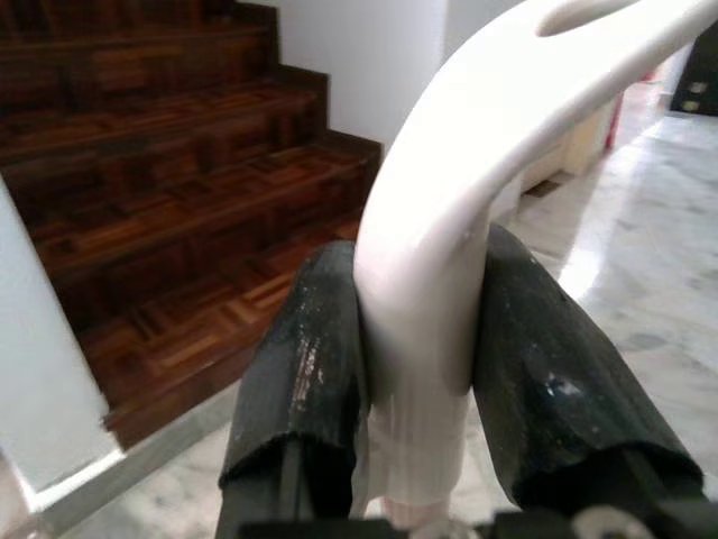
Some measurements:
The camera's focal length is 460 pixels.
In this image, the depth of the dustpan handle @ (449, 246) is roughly 0.060 m.
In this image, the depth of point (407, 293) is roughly 0.064 m.
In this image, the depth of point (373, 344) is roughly 0.072 m.
